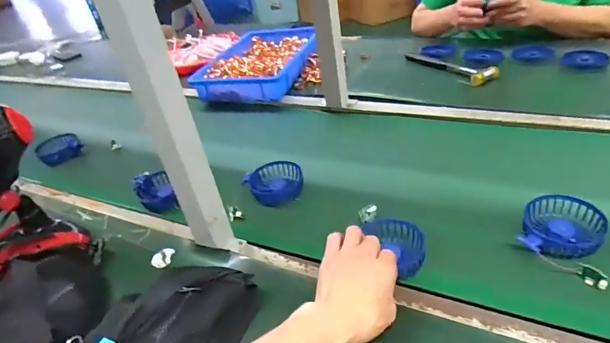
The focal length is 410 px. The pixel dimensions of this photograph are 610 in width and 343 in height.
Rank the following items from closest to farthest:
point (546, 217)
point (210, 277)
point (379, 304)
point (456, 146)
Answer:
point (379, 304) → point (210, 277) → point (546, 217) → point (456, 146)

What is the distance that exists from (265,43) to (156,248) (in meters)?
0.76

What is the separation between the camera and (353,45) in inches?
44.22

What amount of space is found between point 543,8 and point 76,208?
3.310 ft

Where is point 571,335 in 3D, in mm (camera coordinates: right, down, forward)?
(264, 162, 408)

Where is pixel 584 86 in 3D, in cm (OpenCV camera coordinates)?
(58.1, -17.6, 86.0)

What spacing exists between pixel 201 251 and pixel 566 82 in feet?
2.68

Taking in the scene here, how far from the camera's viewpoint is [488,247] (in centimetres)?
78.6

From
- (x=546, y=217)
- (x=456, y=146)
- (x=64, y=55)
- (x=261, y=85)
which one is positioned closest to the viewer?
(x=546, y=217)

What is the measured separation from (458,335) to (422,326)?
0.116ft

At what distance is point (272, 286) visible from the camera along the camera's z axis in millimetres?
502

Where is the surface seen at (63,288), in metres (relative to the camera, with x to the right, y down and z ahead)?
(-0.296, 0.143, 0.505)

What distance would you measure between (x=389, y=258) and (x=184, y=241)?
0.992ft

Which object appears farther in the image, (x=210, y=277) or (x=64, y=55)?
(x=64, y=55)

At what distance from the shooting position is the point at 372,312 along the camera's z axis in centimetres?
38.7

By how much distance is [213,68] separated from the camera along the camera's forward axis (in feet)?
3.32

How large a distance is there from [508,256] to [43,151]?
95.7 cm

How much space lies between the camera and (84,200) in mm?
758

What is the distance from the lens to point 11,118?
51.6cm

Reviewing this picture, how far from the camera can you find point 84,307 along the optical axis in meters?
0.51

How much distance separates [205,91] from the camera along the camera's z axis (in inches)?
38.50

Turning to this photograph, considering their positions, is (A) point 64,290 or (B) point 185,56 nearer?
(A) point 64,290

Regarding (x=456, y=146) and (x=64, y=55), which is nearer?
(x=456, y=146)
